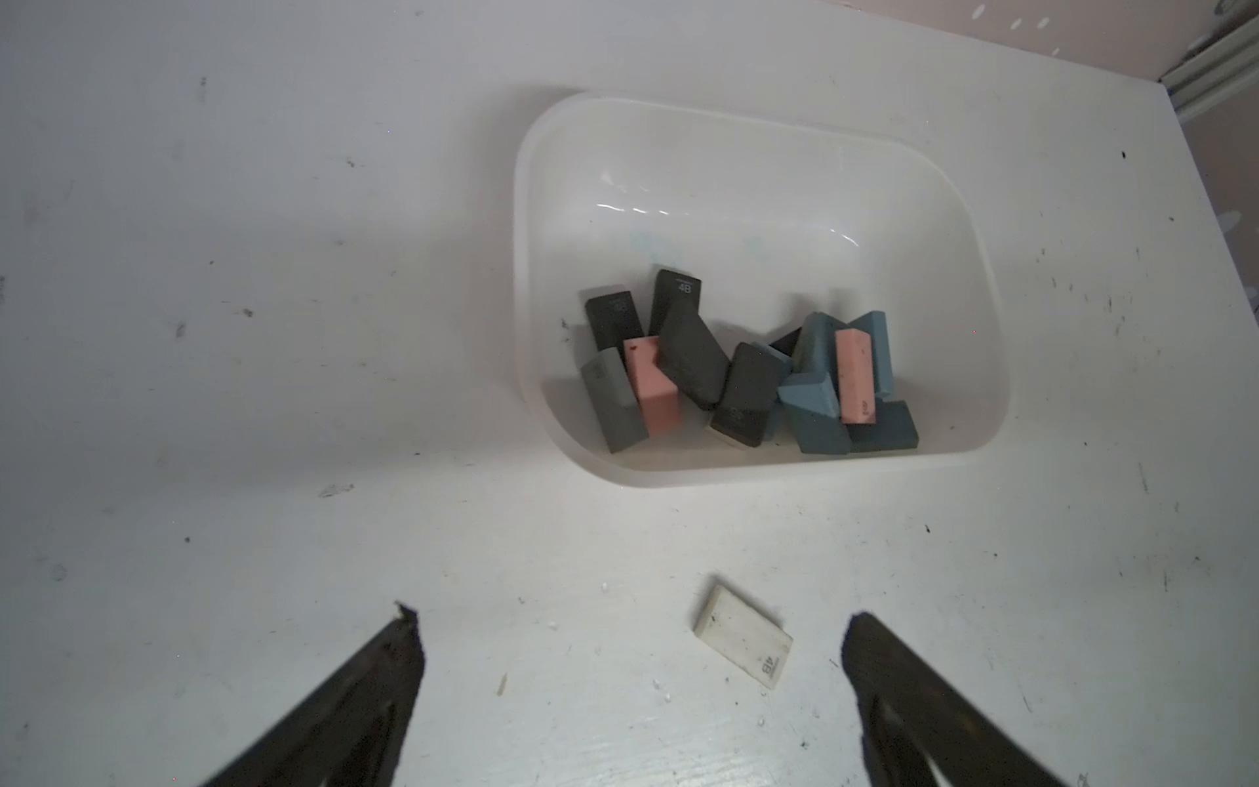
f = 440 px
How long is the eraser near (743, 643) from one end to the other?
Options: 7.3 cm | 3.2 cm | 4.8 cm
4.8 cm
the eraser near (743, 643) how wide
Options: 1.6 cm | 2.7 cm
2.7 cm
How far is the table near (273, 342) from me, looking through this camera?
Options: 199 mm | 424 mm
199 mm
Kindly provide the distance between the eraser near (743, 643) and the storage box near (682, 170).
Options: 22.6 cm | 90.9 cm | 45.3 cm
22.6 cm
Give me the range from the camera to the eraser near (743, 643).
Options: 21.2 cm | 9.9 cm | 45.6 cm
21.2 cm
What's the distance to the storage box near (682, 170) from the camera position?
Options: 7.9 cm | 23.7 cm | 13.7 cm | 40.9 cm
23.7 cm
